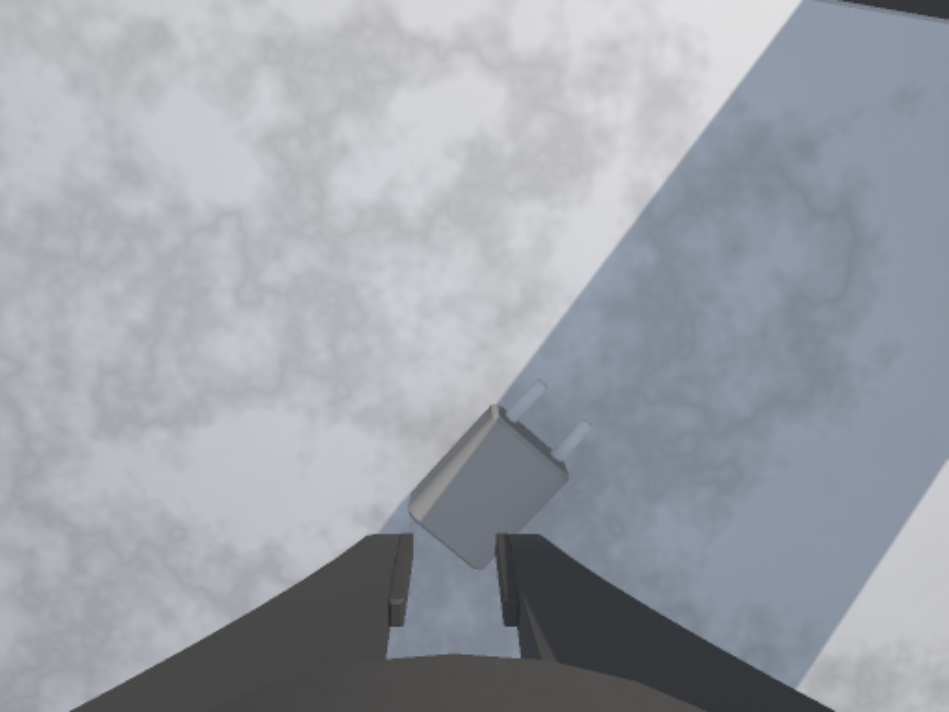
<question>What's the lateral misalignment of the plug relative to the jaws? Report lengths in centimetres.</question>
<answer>right: 1.1</answer>
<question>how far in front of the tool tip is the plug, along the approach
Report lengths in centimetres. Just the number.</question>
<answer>7.4</answer>
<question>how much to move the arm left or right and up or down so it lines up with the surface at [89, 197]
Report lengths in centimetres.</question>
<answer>left: 11.1 / up: 6.7</answer>
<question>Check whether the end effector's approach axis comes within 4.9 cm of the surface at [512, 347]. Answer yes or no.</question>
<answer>yes</answer>
